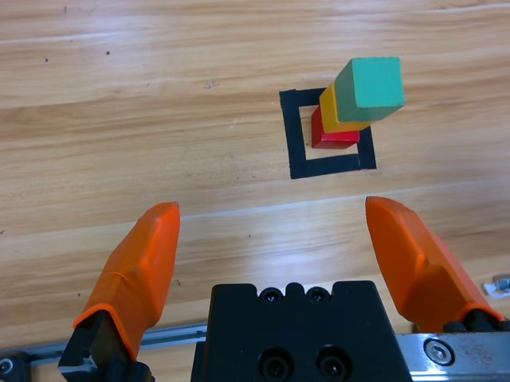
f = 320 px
Hit the teal-green cube @ [369, 87] sideways toward the nearest side edge of the frame. Which way is that, right or left? -> right
From which side should air be blown at the teal-green cube @ [369, 87] to move it away from the photo's middle, left or right? -> left
